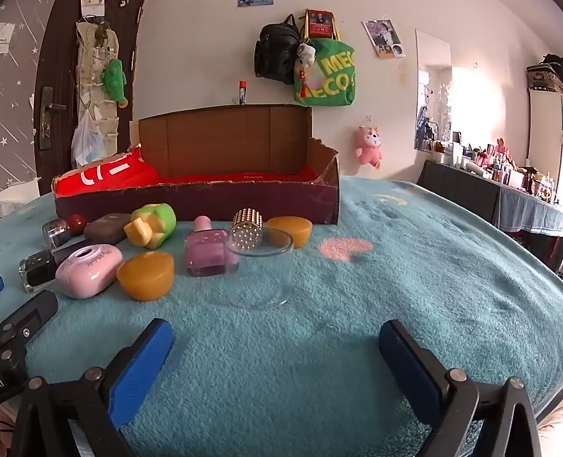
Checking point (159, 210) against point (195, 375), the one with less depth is point (195, 375).
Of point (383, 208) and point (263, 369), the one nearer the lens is point (263, 369).
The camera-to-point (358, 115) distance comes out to 1278mm.
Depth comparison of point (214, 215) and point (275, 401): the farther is point (214, 215).
